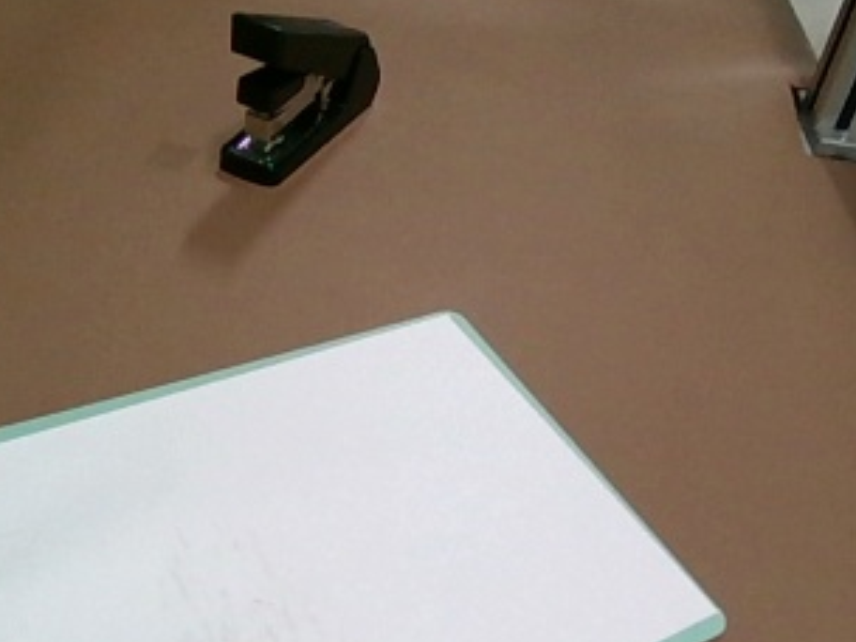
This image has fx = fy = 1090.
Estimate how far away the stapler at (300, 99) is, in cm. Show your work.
Physical size ≈ 8.3 cm
Edge pixels: (295, 170), (307, 21)
Size in the image = sqrt((307 - 295)^2 + (170 - 21)^2) = 149 px
Distance = focal length * physical size / size in the image = 1090 * 8.3 / 149 = 60.7 cm
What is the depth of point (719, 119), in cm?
77.5
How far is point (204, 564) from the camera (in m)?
0.43
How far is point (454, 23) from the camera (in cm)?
81.6
